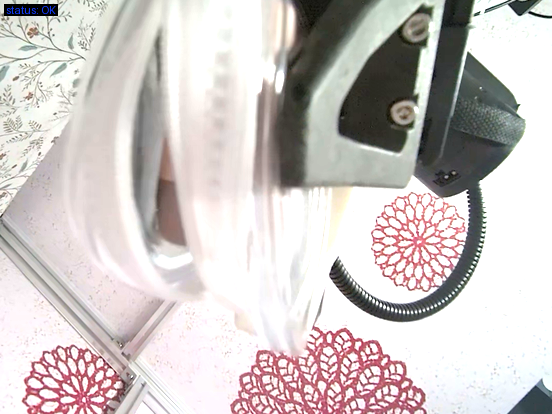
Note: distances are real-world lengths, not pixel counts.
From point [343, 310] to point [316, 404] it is 17.9cm.
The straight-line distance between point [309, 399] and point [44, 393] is 47.6cm.
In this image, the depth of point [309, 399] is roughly 72.8cm.
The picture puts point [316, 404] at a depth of 72.8cm.
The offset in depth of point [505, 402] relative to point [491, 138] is 53.7cm.
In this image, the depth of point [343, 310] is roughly 71.2cm.
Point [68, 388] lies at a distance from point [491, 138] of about 69.2cm.
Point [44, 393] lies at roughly 54.4cm from the camera.
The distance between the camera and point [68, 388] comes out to 58.4cm.
